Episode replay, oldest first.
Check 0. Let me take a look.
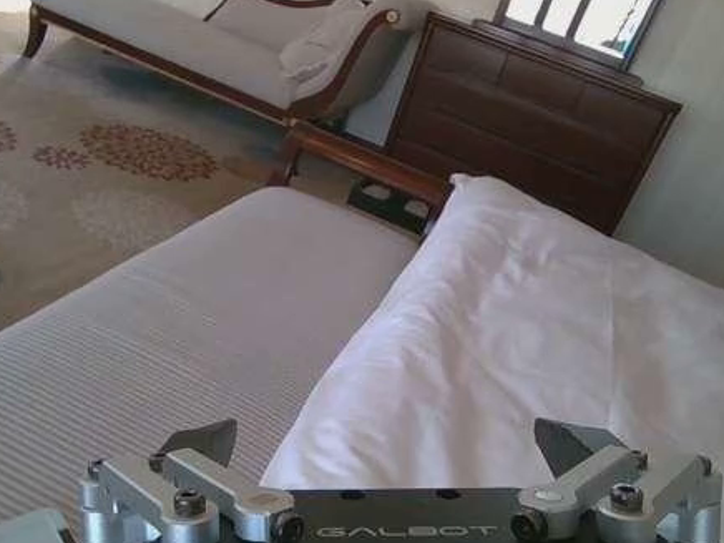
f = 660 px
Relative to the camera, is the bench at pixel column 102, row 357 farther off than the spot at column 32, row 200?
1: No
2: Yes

1

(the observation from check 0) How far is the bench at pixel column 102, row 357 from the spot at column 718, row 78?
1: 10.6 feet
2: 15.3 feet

1

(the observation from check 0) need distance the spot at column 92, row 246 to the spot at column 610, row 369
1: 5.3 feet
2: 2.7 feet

1

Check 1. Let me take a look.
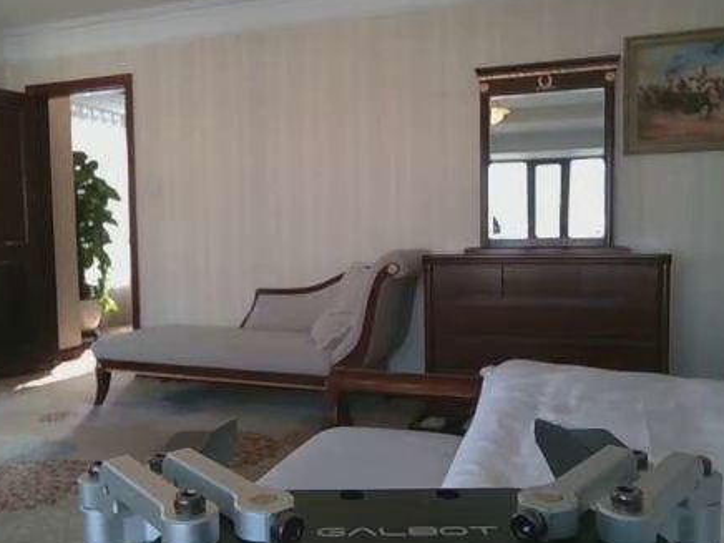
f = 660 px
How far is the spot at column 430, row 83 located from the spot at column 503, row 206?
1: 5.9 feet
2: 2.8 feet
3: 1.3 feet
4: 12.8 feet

2

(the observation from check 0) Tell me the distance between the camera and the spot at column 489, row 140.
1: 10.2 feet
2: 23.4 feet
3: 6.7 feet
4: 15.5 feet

1

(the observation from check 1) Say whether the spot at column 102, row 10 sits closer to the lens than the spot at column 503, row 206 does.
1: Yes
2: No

2

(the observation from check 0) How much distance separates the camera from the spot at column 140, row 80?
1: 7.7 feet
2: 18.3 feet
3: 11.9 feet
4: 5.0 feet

3

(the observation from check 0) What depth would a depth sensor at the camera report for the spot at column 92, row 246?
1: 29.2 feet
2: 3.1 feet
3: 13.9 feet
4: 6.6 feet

4

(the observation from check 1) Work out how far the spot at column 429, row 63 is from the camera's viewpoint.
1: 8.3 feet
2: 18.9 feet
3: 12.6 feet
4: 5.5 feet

3

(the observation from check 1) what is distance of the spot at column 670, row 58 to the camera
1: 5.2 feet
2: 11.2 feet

2

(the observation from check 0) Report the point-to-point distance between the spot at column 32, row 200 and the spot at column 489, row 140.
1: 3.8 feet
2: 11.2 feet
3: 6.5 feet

3

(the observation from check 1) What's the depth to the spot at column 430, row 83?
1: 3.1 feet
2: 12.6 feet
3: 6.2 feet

2

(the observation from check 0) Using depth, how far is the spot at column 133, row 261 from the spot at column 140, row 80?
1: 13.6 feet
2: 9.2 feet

2

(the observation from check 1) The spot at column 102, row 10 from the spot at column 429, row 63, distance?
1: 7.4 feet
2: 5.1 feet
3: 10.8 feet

1

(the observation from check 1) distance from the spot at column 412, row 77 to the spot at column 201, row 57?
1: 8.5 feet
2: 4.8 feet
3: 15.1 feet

2

